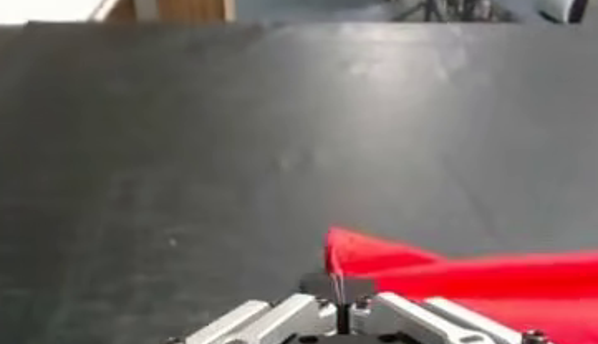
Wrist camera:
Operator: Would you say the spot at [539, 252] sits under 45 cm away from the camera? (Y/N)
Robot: Y
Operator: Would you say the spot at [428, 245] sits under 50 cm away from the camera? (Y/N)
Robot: Y
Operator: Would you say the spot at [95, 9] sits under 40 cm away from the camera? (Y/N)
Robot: N
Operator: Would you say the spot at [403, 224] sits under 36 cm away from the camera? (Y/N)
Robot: Y
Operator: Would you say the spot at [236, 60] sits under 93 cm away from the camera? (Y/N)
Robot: Y
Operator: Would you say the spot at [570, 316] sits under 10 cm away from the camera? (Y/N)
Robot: N
